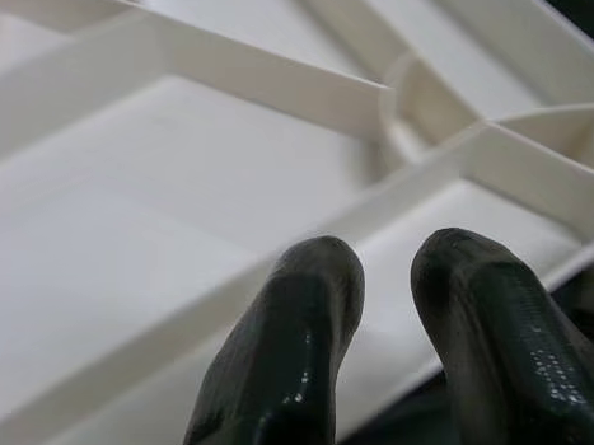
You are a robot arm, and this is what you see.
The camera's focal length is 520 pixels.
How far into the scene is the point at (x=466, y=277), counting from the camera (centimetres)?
7.3 cm.

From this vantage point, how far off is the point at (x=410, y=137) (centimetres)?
16.2 cm.

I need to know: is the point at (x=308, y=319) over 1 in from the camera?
Yes.

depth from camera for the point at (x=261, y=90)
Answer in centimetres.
17.7 cm.

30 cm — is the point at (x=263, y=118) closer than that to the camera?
Yes.

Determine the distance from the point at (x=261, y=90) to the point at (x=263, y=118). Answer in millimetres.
10 mm.

